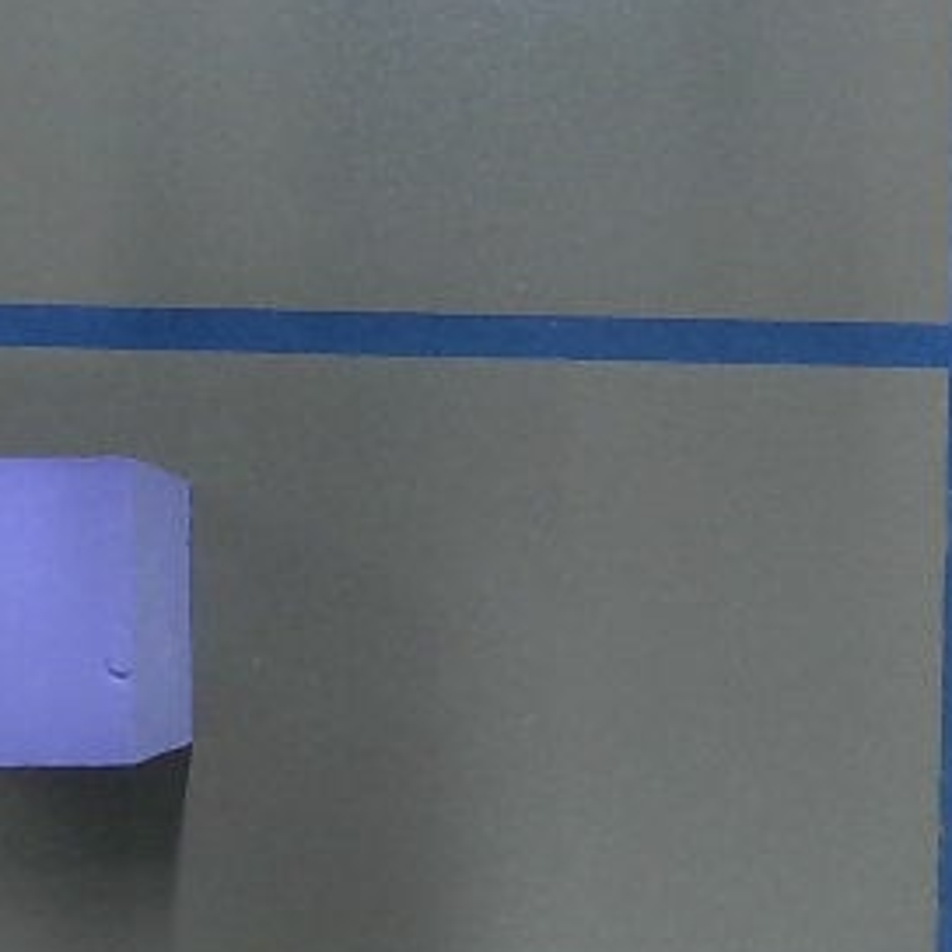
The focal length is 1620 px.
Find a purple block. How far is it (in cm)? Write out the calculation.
Position in the image: (8, 596)
Edge pixels: (6, 460), (6, 764)
Size in the image = 764 − 460 = 304 px
True size ≈ 5.9 cm
Depth = focal length × true size ÷ size in the image = 1620 × 5.9 ÷ 304 = 31.4 cm
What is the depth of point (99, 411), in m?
0.38
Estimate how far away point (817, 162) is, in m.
0.37
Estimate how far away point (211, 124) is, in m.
0.38
